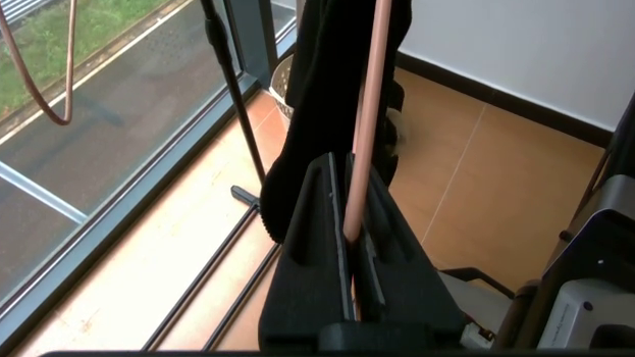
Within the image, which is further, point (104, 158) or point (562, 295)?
point (104, 158)

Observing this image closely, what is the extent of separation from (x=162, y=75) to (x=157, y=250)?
25.67 inches

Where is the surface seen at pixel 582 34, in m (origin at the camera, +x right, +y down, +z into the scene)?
(0.943, -0.513, 1.168)

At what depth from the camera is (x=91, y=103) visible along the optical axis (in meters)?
1.00

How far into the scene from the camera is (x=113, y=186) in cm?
124.0

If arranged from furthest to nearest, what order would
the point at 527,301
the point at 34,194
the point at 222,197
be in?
the point at 222,197 → the point at 34,194 → the point at 527,301

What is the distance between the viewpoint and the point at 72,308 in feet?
3.80

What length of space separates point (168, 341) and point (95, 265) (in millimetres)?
426

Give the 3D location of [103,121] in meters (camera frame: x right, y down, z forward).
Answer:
(-0.701, -0.186, 1.071)

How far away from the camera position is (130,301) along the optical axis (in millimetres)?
1167

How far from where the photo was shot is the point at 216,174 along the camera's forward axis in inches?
56.36

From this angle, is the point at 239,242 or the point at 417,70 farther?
the point at 417,70

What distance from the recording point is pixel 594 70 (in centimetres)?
123.4

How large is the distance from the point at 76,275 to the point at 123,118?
0.60 m

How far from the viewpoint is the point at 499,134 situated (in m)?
1.48

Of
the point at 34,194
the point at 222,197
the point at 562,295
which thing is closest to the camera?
the point at 562,295

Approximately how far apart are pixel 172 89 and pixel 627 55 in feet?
5.32

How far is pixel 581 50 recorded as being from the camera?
120.9 centimetres

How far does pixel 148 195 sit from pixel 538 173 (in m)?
1.61

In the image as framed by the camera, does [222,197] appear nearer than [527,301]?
No

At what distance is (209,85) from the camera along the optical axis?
4.548 ft

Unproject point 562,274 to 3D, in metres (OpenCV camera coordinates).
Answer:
(0.257, 0.102, 0.345)

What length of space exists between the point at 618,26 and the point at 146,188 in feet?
5.90
